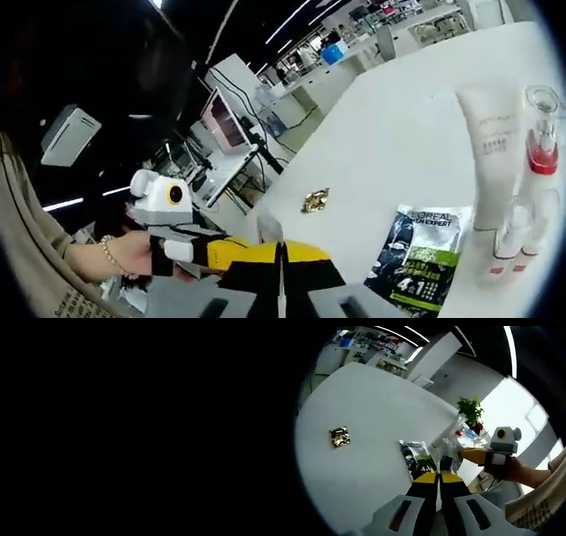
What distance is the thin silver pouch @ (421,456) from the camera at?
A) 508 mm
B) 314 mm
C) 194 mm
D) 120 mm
B) 314 mm
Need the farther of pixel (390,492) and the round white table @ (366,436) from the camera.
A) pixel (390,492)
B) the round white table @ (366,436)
B) the round white table @ (366,436)
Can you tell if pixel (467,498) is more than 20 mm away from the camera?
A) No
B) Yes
B) Yes
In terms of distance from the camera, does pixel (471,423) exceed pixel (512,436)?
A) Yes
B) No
A) Yes
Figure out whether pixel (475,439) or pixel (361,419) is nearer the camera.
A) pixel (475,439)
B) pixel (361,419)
B) pixel (361,419)
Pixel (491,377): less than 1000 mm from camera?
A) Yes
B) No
B) No
